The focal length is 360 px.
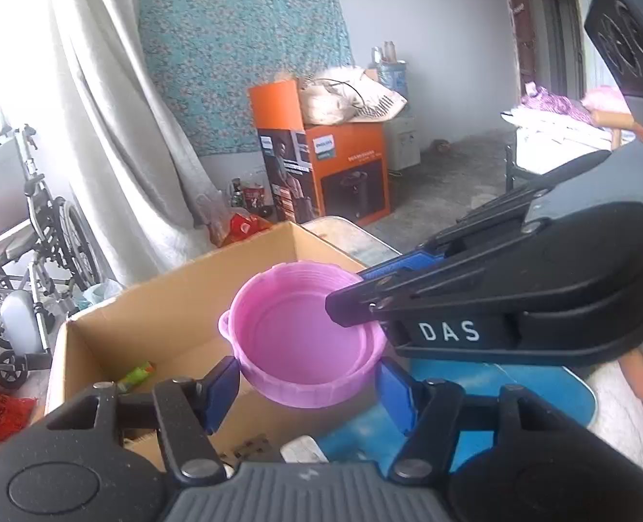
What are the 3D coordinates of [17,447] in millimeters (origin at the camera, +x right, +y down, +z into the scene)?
(-63, 38, 47)

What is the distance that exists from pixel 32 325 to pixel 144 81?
2.939 feet

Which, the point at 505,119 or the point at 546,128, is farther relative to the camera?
the point at 505,119

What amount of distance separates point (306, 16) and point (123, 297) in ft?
6.901

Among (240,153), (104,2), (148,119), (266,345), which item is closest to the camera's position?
(266,345)

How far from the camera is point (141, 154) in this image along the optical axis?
3.796ft

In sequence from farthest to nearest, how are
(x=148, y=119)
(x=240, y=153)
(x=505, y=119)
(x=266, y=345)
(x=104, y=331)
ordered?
(x=240, y=153) → (x=505, y=119) → (x=148, y=119) → (x=104, y=331) → (x=266, y=345)

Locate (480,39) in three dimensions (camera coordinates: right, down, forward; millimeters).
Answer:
(1378, -1912, 2460)

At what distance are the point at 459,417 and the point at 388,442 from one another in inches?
9.45

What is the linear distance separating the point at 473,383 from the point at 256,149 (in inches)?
75.76

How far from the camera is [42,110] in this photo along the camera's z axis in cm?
127.3

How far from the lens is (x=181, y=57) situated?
1.588m

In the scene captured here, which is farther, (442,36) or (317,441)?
(442,36)

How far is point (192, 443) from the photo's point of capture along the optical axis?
2.55 inches

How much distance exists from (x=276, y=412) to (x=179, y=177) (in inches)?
53.74

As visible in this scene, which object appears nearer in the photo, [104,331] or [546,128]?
[104,331]

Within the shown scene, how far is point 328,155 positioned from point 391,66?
99.4 cm

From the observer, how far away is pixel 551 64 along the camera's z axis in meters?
2.942

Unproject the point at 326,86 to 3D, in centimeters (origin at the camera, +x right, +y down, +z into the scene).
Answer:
(2.7, -74.5, 141.6)

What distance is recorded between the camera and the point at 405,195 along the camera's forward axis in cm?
194.2

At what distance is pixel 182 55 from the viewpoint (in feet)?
5.224

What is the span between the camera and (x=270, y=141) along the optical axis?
1.607m

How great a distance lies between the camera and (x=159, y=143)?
1.226 meters
